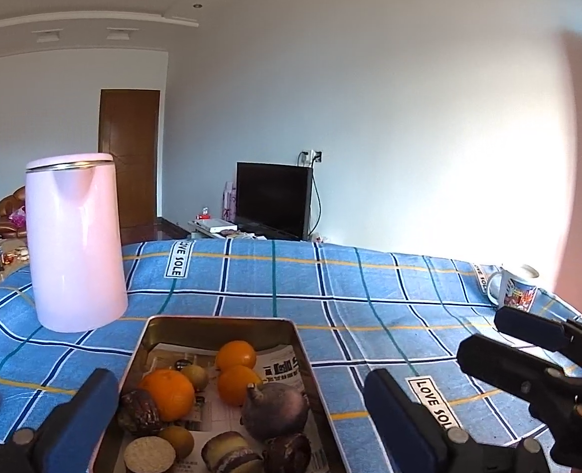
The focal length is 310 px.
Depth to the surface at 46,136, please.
Approximately 286.1 centimetres.
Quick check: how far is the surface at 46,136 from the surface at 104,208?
Approximately 405.7 centimetres.
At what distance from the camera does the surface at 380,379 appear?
Approximately 9.7 centimetres.
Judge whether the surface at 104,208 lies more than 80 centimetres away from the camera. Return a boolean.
False
